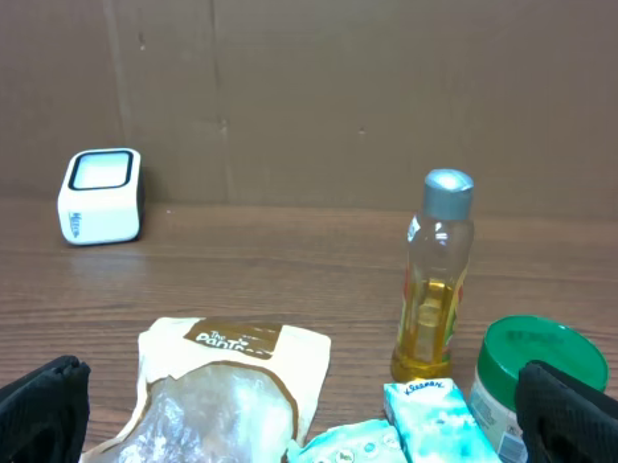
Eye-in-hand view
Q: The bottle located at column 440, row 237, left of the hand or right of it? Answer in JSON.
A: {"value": "right"}
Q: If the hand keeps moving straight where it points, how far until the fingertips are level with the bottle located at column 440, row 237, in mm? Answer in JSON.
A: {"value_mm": 178}
